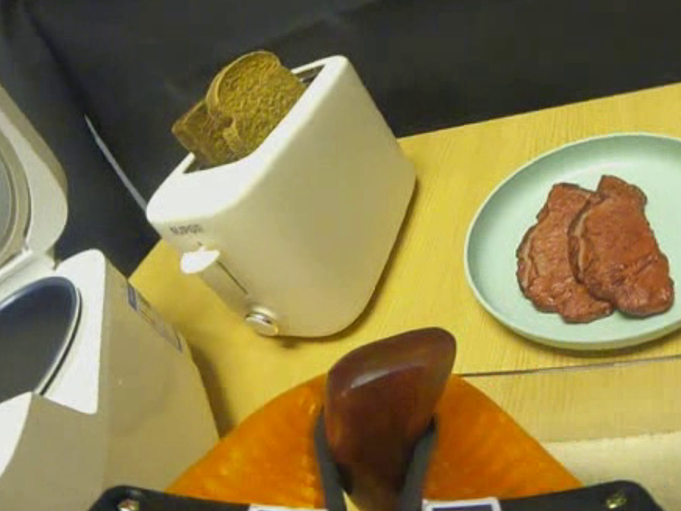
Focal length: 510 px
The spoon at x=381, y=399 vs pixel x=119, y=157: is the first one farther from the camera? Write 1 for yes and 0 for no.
0
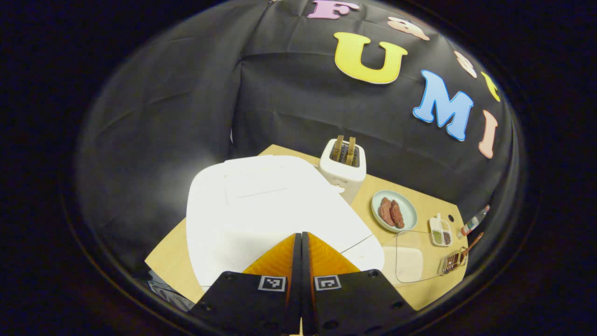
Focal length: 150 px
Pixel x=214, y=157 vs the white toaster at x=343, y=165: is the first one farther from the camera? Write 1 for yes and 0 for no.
1
